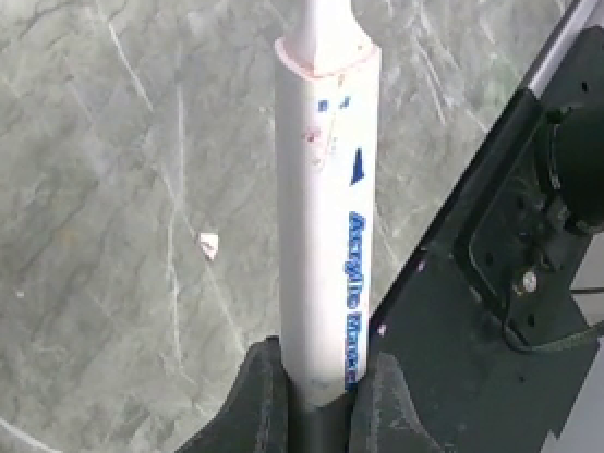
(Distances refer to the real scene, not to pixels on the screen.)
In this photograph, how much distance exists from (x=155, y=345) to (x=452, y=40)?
21.8 centimetres

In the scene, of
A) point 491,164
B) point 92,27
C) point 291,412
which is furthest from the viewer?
point 491,164

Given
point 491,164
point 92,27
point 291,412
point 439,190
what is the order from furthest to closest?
point 491,164, point 439,190, point 92,27, point 291,412

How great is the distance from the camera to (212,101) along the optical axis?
1.026 feet

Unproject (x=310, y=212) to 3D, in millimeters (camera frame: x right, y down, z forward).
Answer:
(1, -2, 104)

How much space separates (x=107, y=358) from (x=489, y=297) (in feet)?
0.613

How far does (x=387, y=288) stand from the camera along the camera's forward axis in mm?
355

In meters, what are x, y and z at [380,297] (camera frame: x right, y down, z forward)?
(0.033, 0.029, 0.352)

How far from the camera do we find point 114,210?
28.1 centimetres

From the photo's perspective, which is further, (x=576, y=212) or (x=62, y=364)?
(x=576, y=212)

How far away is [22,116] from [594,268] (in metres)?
0.312

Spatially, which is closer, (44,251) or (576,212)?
(44,251)

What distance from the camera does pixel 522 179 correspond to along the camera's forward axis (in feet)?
1.352

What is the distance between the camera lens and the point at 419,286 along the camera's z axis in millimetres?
364

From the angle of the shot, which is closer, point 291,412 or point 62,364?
point 291,412

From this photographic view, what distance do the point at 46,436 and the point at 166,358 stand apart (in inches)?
1.82

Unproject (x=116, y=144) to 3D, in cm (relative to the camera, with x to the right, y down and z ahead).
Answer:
(-6.0, -2.6, 28.5)

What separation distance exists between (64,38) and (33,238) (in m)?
0.066

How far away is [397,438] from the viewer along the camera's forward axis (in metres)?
0.100

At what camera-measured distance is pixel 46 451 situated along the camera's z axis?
9.95 inches

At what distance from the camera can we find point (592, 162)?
40.2cm

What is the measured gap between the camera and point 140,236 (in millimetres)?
285

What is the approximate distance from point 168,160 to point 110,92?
2.9cm
